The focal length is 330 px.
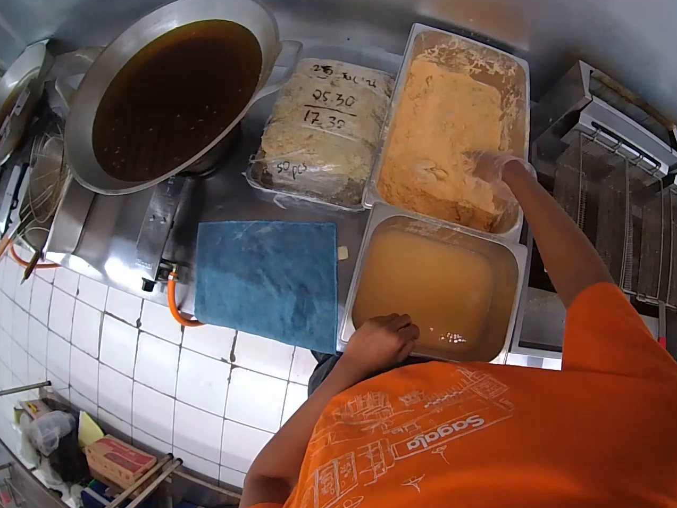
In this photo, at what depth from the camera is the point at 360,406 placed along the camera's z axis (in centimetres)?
40.0

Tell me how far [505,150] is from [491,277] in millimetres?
332

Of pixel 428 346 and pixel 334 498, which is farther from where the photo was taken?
pixel 428 346

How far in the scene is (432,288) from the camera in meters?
0.664

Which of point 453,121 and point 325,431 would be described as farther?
point 453,121

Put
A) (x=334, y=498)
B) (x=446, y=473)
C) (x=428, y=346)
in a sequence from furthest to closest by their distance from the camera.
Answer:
(x=428, y=346), (x=334, y=498), (x=446, y=473)

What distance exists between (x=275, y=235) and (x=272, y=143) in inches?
8.27

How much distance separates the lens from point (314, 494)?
0.249 metres

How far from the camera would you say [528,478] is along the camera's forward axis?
0.158 metres

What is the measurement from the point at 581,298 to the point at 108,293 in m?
2.126

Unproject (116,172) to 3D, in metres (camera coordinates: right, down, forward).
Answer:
(-0.473, -0.168, 0.553)

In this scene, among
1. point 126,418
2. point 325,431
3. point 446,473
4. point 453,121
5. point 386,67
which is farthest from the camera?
point 126,418

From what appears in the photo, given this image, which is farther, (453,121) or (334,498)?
(453,121)

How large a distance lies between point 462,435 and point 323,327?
484 millimetres

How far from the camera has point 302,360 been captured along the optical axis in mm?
1546

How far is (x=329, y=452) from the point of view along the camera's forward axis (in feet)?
1.020

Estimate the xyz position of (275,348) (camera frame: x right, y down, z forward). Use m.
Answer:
(-0.320, 0.459, 1.538)

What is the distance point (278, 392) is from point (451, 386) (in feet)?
4.383

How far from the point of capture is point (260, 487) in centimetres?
36.2

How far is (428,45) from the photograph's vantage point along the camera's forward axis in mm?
716

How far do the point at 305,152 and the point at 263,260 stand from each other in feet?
0.846

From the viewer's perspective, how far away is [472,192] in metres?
0.725

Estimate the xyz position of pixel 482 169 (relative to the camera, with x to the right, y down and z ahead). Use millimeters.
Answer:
(282, -171, 588)
